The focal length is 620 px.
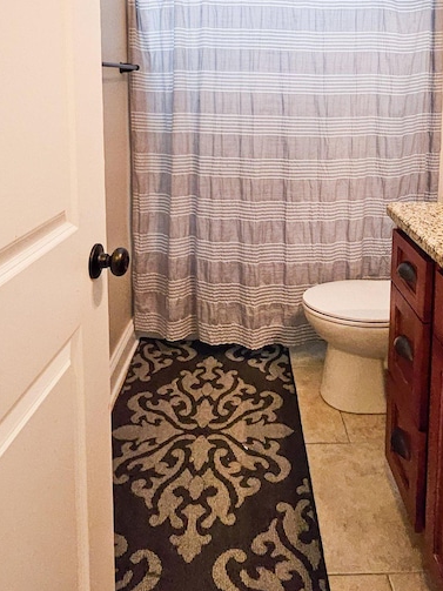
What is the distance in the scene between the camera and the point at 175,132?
2563mm

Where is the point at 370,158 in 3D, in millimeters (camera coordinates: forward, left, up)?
(2581, -637, 587)

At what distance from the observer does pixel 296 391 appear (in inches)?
98.1

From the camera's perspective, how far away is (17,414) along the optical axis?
0.80m

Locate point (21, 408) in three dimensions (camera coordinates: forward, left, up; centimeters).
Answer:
(81, 25, -14)

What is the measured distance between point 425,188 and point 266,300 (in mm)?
844

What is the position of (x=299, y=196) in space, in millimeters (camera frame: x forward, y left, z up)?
(2621, -333, 426)

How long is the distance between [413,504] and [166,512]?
0.69 m

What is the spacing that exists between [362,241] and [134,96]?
1164mm

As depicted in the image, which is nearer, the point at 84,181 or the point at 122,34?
the point at 84,181

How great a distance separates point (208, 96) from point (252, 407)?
1.26m

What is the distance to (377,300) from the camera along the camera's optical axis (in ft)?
7.66

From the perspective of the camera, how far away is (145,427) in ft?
7.33

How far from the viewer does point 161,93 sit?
8.43 ft

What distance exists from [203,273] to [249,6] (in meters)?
1.14

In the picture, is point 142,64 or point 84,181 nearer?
point 84,181

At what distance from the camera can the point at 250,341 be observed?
109 inches

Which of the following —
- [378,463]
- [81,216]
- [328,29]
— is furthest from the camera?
[328,29]

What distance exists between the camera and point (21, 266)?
0.78m

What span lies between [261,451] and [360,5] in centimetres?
178

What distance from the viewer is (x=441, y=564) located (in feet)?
4.48

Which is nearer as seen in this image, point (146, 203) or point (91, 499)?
point (91, 499)

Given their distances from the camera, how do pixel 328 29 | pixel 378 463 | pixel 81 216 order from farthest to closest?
pixel 328 29
pixel 378 463
pixel 81 216
